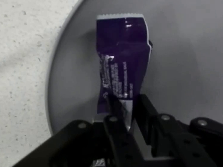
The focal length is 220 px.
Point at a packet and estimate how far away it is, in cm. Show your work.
Location: (123, 49)
Endpoints: (100, 71), (146, 71)
Apparent span = 146 − 100 = 46 px
Real span ≈ 3.0 cm
Depth = focal length × real span / apparent span = 220 × 3.0 / 46 = 14.3 cm
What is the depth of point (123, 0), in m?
0.159
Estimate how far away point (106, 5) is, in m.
0.160
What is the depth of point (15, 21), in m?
0.177
